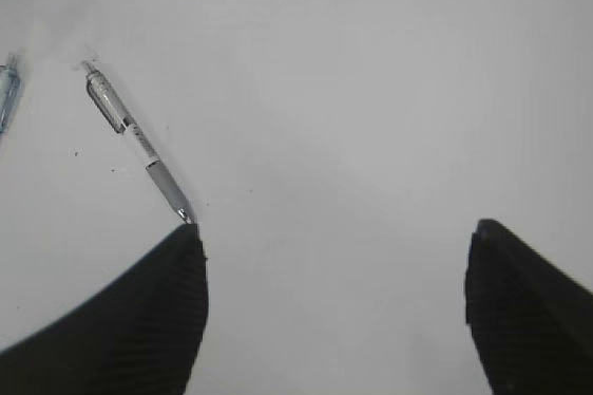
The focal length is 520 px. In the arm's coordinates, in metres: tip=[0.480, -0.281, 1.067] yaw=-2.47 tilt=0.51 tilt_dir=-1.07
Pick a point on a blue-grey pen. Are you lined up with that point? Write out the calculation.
Blue-grey pen: pixel (11, 81)
Going straight down, the gripper lands at: (293, 187)
Offset right in the image ≈ -0.210 m
Offset up in the image ≈ 0.080 m
Image right, in the arm's axes = (cos(yaw), sin(yaw)) = (cos(-2.47), sin(-2.47)) = (-0.783, -0.622)
Image up, in the arm's axes = (-sin(yaw), cos(yaw)) = (0.622, -0.783)
Move = offset right × image right + offset up × image up = -0.210 × (-0.783, -0.622) + 0.080 × (0.622, -0.783) = (0.214, 0.068) m
Target = tip + move = (0.480, -0.281) + (0.214, 0.068) = (0.694, -0.213) m
Length of the move = √(0.214² + 0.068²) = 0.225 m
Lined up (within 0.02 m)? 0.225 ≥ 0.02, so no
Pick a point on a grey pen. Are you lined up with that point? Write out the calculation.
Grey pen: pixel (99, 89)
Going straight down, the gripper lands at: (293, 187)
Offset right in the image ≈ -0.145 m
Offset up in the image ≈ 0.075 m
Image right, in the arm's axes = (cos(yaw), sin(yaw)) = (cos(-2.47), sin(-2.47)) = (-0.783, -0.622)
Image up, in the arm's axes = (-sin(yaw), cos(yaw)) = (0.622, -0.783)
Move = offset right × image right + offset up × image up = -0.145 × (-0.783, -0.622) + 0.075 × (0.622, -0.783) = (0.160, 0.031) m
Target = tip + move = (0.480, -0.281) + (0.160, 0.031) = (0.640, -0.250) m
Length of the move = √(0.160² + 0.031²) = 0.163 m
Lined up (within 0.02 m)? 0.163 ≥ 0.02, so no
